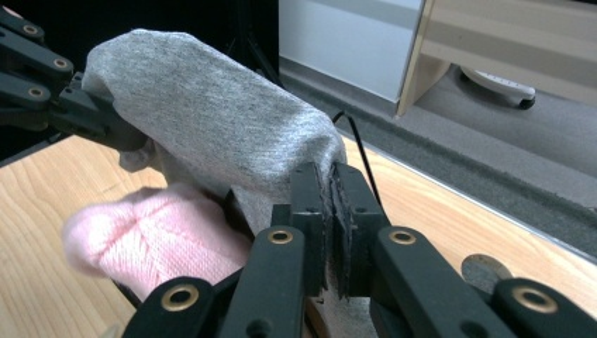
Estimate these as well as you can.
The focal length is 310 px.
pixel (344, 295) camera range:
8.2 centimetres
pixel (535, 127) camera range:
140.0 centimetres
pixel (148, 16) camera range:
127.8 centimetres
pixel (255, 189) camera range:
12.6 centimetres
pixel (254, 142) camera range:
11.3 centimetres
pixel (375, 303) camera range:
7.1 centimetres
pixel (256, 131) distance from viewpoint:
11.3 centimetres
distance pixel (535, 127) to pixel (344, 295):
172.2 centimetres
